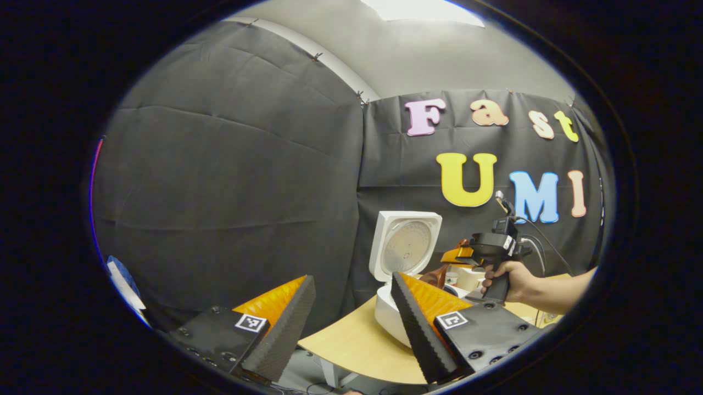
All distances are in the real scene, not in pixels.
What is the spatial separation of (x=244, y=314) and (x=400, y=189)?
1051 millimetres

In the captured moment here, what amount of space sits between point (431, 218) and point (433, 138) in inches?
28.17

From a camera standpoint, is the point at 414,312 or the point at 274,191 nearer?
the point at 414,312

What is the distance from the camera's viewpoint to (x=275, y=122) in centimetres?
64.1

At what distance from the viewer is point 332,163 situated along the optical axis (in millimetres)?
1004

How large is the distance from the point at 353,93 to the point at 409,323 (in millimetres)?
1595

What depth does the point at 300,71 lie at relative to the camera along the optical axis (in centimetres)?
70.3

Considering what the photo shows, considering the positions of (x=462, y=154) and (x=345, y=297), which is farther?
(x=345, y=297)

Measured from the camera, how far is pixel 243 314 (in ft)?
0.22

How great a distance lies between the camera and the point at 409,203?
3.282 feet

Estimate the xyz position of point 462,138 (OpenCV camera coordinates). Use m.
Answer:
(0.665, -0.420, 0.849)

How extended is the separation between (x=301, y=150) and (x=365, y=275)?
983 mm

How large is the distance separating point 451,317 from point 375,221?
1060mm

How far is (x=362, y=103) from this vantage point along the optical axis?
1.35 meters

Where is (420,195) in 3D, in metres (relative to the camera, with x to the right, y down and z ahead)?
(0.402, -0.027, 0.968)

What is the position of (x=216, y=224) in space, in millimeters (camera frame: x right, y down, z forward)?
(-453, 93, 454)

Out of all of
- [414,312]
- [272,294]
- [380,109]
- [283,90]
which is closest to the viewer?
[414,312]

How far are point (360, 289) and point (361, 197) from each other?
75.8cm

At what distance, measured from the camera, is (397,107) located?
1156 millimetres

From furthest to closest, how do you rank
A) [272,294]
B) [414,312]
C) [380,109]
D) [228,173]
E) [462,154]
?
[380,109] → [462,154] → [228,173] → [272,294] → [414,312]

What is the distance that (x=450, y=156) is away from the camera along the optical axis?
873 millimetres

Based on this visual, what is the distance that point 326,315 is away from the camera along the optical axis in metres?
0.90

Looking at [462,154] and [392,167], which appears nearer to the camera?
[462,154]
